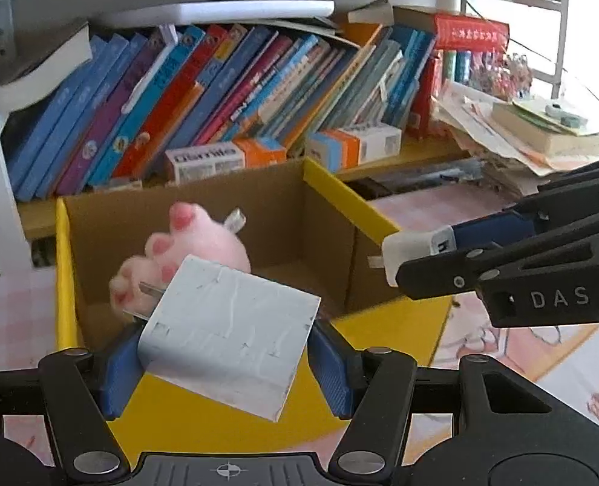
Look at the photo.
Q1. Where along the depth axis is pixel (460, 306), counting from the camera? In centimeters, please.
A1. around 43.5 cm

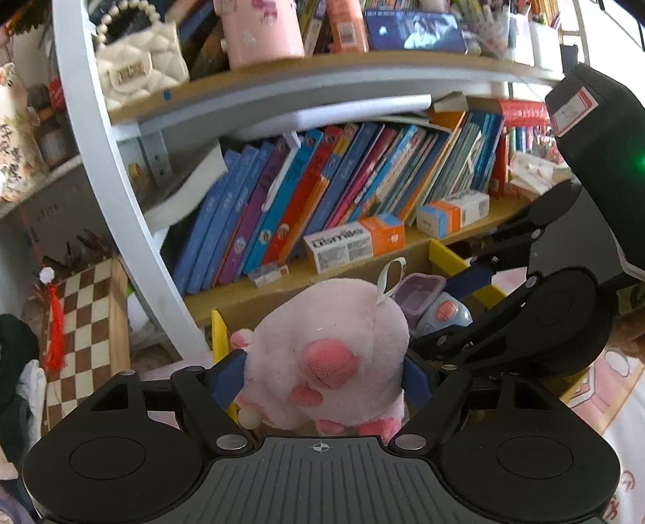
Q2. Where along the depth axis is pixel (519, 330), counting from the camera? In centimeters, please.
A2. around 10.4 cm

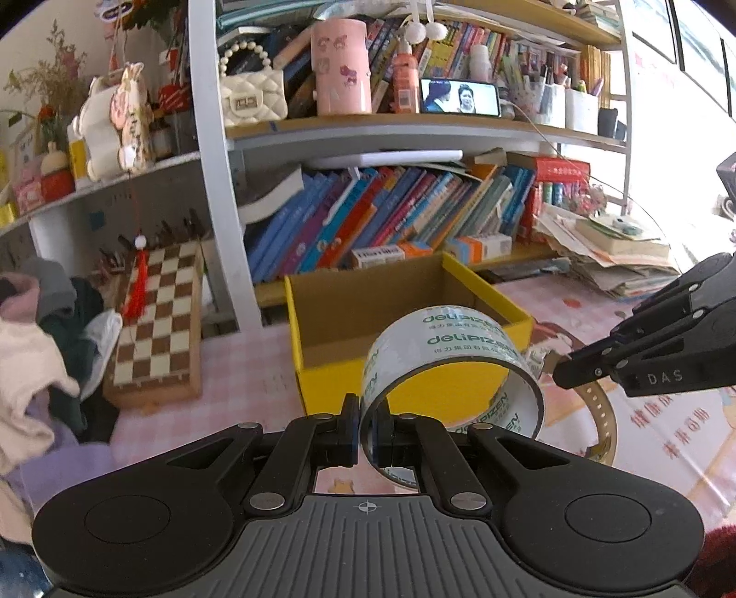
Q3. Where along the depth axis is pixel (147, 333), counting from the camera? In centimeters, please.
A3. around 41.5 cm

